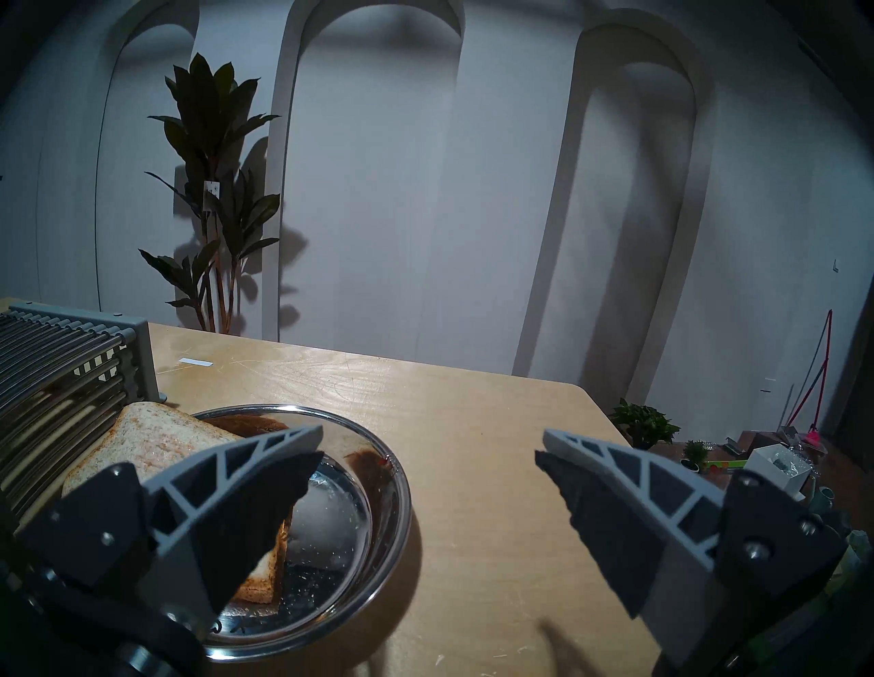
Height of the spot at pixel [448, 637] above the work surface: 0 cm.
